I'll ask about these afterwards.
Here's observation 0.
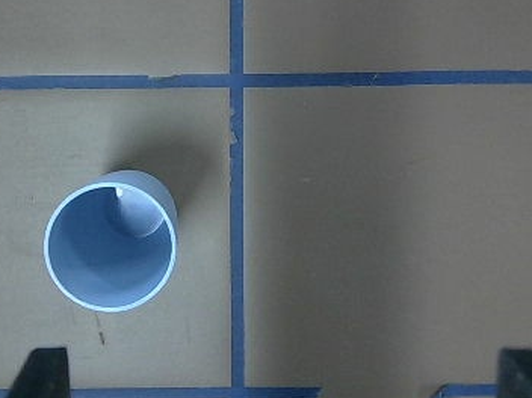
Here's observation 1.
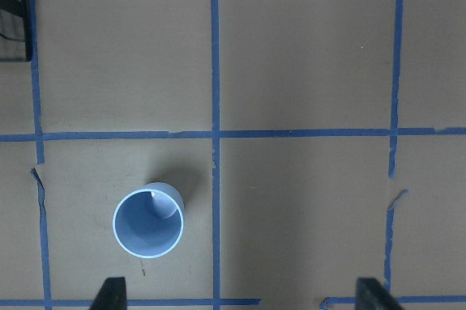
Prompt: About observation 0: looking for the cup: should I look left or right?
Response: left

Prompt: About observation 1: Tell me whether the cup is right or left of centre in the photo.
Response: left

